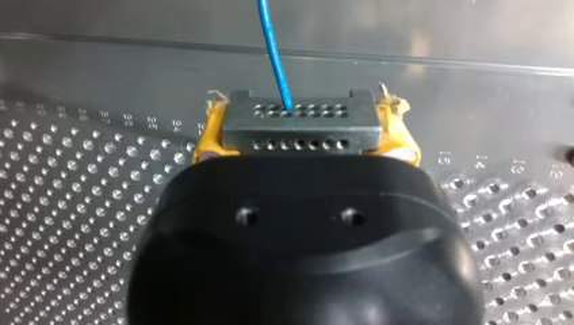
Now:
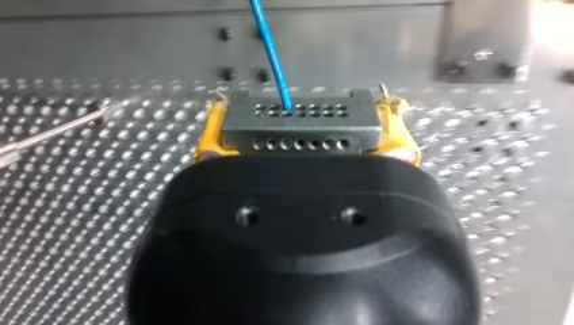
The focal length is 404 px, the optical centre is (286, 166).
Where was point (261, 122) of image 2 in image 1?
moved
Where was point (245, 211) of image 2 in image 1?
moved
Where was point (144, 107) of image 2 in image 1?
hidden
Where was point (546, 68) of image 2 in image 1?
out of view
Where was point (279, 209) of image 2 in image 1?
on the gripper
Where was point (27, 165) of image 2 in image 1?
hidden
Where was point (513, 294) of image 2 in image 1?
out of view
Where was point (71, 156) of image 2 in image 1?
hidden
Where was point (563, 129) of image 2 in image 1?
out of view
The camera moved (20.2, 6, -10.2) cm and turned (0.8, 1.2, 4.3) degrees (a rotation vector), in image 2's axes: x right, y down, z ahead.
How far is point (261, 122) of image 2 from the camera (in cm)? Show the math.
Same point in image 1: it moved, so can't triangulate
Depth by eye: about 14.3 cm
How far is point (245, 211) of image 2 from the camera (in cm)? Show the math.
Same point in image 1: it moved, so can't triangulate
Depth by eye: about 9.2 cm
